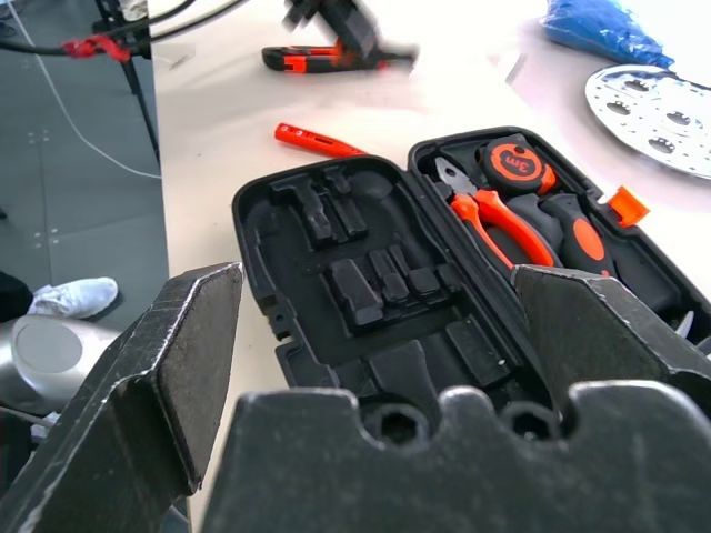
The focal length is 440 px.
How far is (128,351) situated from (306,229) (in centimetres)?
26.2

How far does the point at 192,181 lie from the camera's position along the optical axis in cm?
35.4

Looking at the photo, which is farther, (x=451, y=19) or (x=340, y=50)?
(x=451, y=19)

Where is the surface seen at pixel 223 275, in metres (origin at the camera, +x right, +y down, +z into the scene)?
(-0.026, 0.002, 0.089)

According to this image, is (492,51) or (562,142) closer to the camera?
(562,142)

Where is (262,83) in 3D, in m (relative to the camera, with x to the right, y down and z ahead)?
(-0.089, -0.183, 0.438)

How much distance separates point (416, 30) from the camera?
500 millimetres

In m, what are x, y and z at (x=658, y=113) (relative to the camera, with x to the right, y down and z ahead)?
(0.282, -0.143, 0.407)

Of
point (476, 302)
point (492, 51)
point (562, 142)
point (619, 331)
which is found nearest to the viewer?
point (619, 331)

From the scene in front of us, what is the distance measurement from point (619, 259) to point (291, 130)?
0.895 feet

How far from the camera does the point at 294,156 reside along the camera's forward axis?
378 millimetres

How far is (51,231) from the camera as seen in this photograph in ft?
3.968

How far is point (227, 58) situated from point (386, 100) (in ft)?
0.581

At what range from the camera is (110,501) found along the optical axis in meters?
0.057

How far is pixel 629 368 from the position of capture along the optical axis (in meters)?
0.063

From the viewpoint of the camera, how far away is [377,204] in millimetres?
335

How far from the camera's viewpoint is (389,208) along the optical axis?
1.095 feet

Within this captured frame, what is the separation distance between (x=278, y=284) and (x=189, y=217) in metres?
0.098

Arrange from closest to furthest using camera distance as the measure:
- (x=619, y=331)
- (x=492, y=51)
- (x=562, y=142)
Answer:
1. (x=619, y=331)
2. (x=562, y=142)
3. (x=492, y=51)

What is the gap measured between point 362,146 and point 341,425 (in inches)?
14.08

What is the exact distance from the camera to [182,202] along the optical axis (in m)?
0.339

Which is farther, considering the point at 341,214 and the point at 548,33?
the point at 548,33

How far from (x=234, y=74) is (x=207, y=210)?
186 mm
